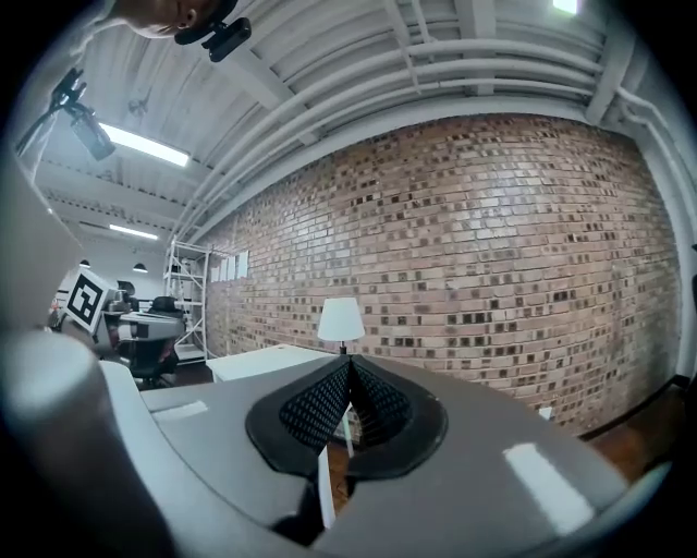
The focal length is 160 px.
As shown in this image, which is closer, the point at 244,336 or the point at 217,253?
the point at 244,336

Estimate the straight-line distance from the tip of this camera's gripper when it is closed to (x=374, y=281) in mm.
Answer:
874

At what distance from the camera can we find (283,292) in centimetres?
130.0

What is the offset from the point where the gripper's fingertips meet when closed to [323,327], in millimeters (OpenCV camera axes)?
(-106, 178, 590)

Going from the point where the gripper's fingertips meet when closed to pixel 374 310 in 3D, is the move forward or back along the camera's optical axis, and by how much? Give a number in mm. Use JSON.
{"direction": "forward", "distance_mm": 838}

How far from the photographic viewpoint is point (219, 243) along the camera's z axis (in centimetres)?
212.9

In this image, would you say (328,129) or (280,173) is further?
(280,173)

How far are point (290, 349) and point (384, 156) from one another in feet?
5.14

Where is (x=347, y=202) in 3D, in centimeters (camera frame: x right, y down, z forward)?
(-1.4, -52.1, 112.3)

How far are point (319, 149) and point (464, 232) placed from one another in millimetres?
1474

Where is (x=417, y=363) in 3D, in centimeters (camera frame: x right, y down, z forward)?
(36.8, 48.3, 79.4)

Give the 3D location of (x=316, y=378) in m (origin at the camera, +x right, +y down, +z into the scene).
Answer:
(-0.016, 0.050, 0.071)

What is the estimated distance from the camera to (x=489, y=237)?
70.4 centimetres

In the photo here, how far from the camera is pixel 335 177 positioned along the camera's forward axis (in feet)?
3.98

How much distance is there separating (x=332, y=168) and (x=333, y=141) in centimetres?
36.7

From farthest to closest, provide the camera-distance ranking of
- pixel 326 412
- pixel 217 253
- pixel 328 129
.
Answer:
1. pixel 217 253
2. pixel 328 129
3. pixel 326 412

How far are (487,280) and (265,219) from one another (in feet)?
6.31

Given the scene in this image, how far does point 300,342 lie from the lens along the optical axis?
1166mm

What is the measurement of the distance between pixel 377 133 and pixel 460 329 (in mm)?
1526

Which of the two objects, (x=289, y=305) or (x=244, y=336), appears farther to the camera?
(x=244, y=336)

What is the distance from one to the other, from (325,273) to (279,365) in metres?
0.65

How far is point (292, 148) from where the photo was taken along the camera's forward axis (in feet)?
5.16

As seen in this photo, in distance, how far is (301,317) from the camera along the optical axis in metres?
1.19

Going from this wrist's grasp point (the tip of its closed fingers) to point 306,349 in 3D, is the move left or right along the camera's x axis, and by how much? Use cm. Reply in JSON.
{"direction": "left", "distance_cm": 30.7}

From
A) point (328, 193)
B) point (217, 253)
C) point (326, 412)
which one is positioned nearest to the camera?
point (326, 412)

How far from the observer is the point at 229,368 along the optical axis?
2.214ft

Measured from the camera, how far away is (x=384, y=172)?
1023 mm
